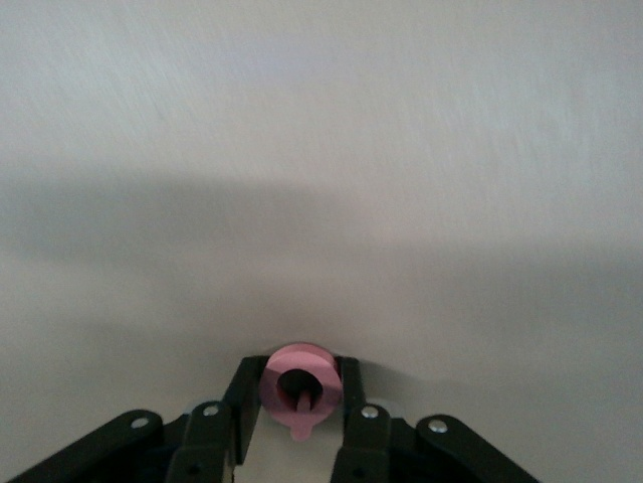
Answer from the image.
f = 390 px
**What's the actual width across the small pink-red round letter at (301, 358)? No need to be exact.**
3 cm

